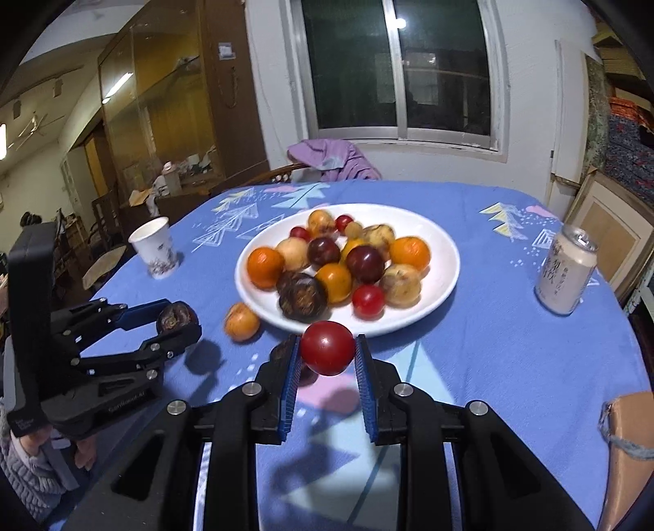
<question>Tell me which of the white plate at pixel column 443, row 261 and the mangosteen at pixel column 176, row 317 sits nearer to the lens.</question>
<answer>mangosteen</answer>
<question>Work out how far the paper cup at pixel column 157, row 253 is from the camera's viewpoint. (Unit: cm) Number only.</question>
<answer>32.6</answer>
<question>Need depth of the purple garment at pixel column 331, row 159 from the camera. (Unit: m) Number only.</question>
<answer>1.031</answer>
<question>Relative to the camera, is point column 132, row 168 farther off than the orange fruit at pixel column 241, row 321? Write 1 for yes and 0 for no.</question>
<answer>1</answer>
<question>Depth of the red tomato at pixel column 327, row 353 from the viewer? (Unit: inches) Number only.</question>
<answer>4.5</answer>
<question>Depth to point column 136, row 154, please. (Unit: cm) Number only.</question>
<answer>127.7</answer>
